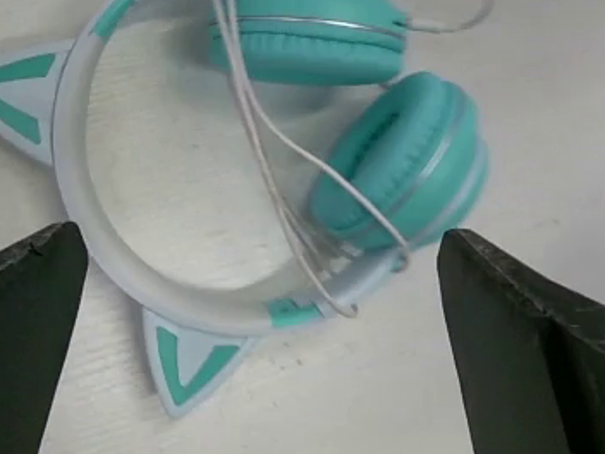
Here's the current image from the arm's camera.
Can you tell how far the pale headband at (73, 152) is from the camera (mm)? roughly 288 mm
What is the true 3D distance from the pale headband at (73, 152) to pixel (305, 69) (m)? roughly 0.107 m
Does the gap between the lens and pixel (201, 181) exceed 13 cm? yep
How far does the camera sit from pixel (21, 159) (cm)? roughly 30.0 cm
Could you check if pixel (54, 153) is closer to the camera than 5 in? nope
